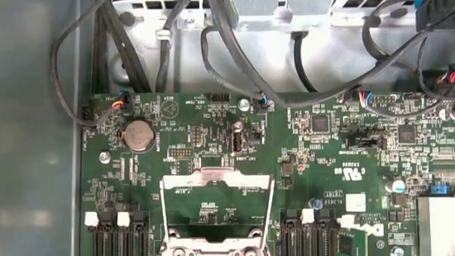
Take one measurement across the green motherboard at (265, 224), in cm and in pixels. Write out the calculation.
True size ≈ 22.4 cm
Endpoints: (82, 222), (439, 227)
Apparent size = sqrt((439 - 82)^2 + (227 - 222)^2) = 357 px
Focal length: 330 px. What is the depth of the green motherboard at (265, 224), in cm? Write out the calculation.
Distance from the camera = focal length * true size / apparent size = 330 * 22.4 / 357 = 20.7 cm
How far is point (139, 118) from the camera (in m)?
0.221
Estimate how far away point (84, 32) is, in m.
0.228
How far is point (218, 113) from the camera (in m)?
0.223
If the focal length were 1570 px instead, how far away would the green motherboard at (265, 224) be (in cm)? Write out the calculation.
Distance from the camera = focal length * true size / apparent size = 1570 * 22.4 / 357 = 98.5 cm
